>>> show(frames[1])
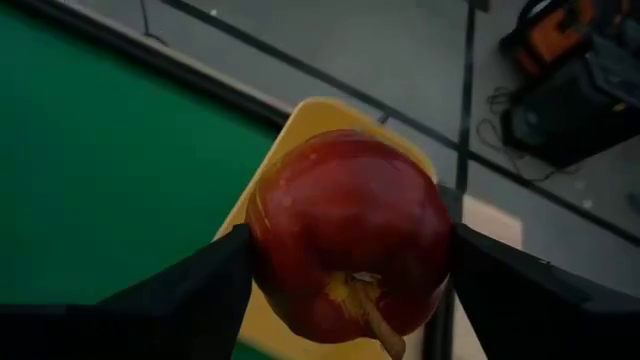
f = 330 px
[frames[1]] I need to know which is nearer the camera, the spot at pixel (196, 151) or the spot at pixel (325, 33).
the spot at pixel (196, 151)
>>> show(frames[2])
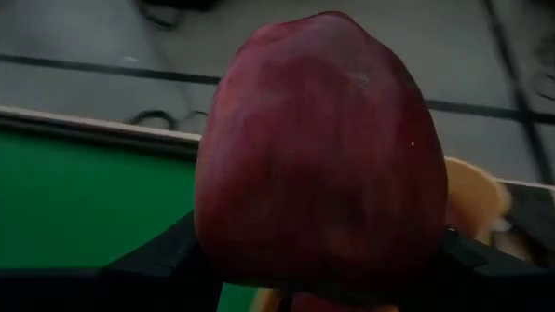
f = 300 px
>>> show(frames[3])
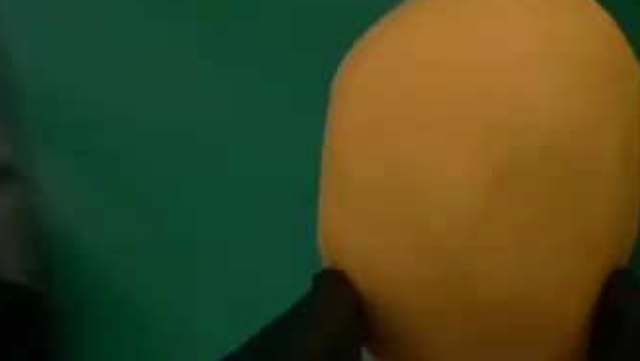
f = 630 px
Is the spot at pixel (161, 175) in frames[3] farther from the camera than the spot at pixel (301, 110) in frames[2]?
yes
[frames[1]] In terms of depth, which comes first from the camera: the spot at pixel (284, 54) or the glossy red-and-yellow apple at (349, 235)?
the glossy red-and-yellow apple at (349, 235)
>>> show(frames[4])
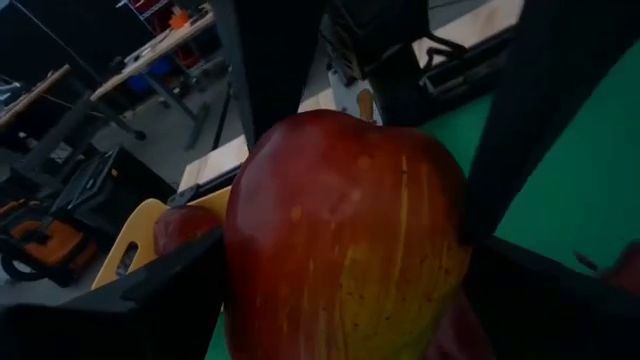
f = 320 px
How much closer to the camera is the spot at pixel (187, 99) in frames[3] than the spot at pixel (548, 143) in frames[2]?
1069 millimeters
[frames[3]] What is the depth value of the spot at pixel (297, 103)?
216 millimeters
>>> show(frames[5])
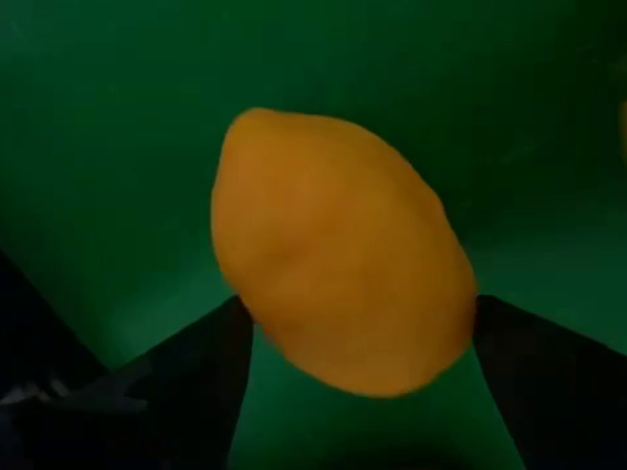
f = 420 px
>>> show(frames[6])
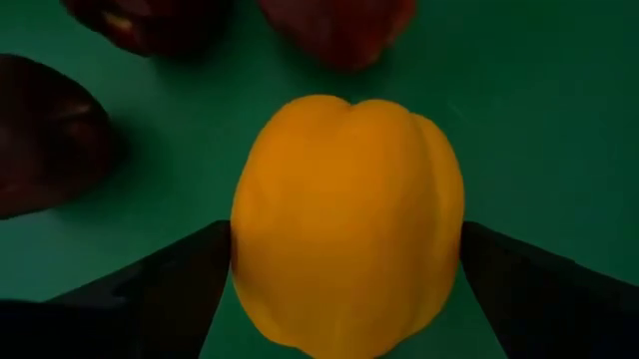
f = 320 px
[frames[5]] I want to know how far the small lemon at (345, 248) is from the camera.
95 millimeters
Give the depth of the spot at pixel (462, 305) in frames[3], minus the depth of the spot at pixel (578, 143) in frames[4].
-159 millimeters
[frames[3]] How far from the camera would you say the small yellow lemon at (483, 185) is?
87 millimeters
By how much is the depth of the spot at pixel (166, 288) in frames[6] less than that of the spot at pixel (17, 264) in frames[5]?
118 millimeters
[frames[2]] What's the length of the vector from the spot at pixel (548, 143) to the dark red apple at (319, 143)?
1720 millimeters
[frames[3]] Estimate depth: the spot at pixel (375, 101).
97 millimeters
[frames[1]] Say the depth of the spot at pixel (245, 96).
344 millimeters
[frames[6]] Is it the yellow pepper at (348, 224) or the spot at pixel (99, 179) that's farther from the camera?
the spot at pixel (99, 179)
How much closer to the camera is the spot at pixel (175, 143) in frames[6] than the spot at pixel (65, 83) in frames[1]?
124 millimeters
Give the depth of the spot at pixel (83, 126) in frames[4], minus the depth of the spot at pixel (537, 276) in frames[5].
3082 millimeters
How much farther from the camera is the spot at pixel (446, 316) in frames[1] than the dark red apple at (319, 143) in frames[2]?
258 millimeters
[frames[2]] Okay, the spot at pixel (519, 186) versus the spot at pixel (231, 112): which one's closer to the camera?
the spot at pixel (231, 112)
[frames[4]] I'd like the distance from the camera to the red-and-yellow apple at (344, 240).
72 millimeters
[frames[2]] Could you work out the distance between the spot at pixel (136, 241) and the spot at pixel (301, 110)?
277 millimeters
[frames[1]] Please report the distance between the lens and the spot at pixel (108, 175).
276 millimeters
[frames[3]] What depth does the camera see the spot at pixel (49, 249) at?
277 millimeters
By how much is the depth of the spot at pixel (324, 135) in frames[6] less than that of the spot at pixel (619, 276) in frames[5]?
35 millimeters
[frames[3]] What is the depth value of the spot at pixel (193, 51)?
252 millimeters
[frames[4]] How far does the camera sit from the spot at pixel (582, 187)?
230 millimeters
